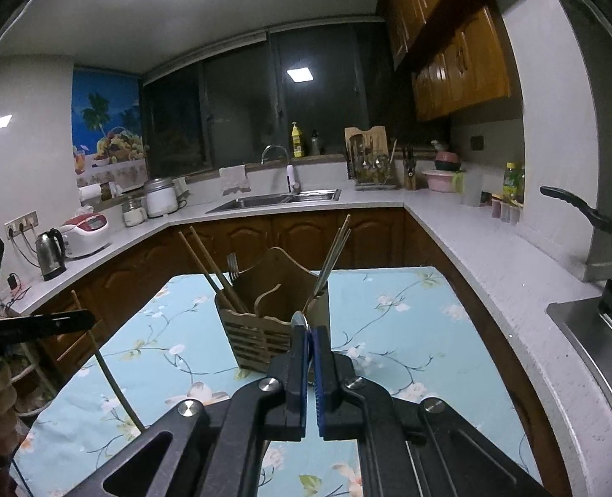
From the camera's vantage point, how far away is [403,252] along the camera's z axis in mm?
1359

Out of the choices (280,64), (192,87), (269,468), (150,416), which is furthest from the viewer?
(192,87)

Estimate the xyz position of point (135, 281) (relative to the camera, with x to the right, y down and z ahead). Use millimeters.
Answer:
(-956, 169, 1226)

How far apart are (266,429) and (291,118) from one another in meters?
2.109

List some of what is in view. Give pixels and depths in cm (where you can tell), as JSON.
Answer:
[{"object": "fork", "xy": [232, 264], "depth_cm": 38.8}, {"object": "slatted wooden utensil holder", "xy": [275, 313]}, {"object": "sink", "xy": [275, 202]}, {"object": "kettle", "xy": [50, 252]}, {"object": "rice cooker", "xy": [85, 229], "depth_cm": 97.6}, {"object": "white counter", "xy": [481, 267], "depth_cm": 50.0}]

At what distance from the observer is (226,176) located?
1.924 metres

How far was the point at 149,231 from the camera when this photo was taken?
138.2 cm

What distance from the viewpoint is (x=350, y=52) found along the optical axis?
1606 millimetres

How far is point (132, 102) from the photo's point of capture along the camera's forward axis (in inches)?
69.73

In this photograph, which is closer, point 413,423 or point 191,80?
point 413,423

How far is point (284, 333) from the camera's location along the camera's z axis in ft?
1.052

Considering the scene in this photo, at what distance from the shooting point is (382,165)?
1560 millimetres

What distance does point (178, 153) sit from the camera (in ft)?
6.881

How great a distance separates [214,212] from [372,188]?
3.352 feet

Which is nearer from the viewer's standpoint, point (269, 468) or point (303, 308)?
point (269, 468)

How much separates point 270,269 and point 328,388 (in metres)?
0.305

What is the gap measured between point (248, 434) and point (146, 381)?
0.438 meters

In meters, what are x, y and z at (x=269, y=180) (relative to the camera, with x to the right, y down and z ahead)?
(-0.274, -0.514, 1.908)
